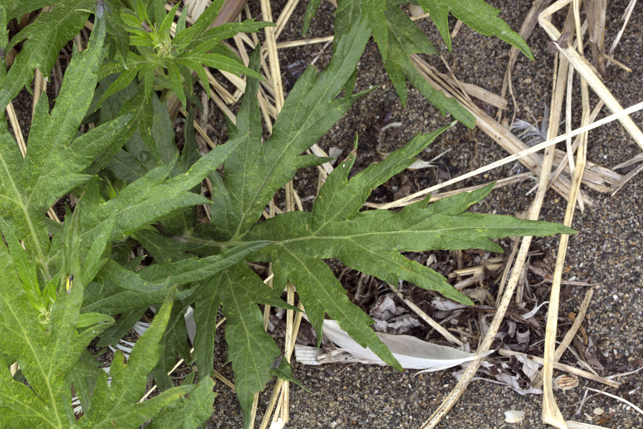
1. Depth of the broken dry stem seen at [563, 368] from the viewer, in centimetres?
33.8 centimetres
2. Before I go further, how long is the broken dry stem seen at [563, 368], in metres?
0.066 metres
